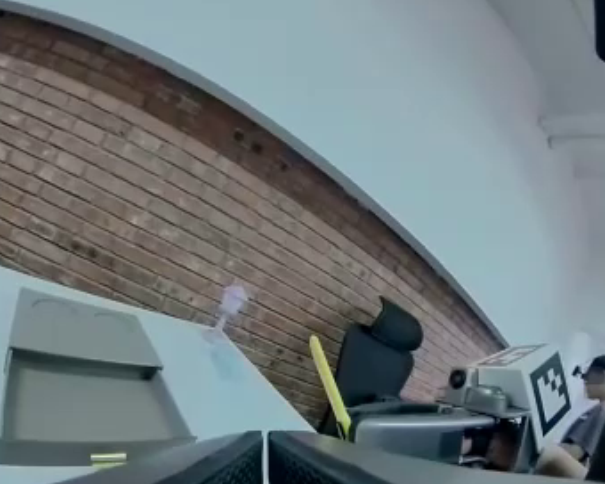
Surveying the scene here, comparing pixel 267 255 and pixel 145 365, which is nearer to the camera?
pixel 145 365

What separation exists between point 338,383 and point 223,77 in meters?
1.05

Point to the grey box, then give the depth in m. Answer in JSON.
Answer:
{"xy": [84, 388], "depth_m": 0.259}

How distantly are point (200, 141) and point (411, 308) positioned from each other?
120.5 cm

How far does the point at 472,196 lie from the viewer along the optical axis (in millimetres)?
1227

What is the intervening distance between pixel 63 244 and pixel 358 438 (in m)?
0.97

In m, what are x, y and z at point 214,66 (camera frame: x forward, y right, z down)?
(0.721, -0.235, -0.523)

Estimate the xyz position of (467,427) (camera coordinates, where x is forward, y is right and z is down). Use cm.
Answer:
(14.6, 11.9, 12.0)

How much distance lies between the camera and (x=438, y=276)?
1372 mm

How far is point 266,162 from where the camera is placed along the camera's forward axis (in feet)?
3.09

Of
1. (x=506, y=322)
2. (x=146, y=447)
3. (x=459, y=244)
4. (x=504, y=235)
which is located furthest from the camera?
(x=506, y=322)

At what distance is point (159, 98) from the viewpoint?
774 mm

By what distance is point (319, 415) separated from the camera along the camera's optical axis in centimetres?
115.6

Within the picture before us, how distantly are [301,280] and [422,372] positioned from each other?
1044 mm

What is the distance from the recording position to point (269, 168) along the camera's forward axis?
37.33 inches

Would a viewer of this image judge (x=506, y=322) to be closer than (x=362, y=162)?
No

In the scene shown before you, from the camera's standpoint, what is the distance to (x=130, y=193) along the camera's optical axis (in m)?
0.76

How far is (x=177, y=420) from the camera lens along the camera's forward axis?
28.5 centimetres

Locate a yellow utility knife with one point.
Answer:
(328, 385)
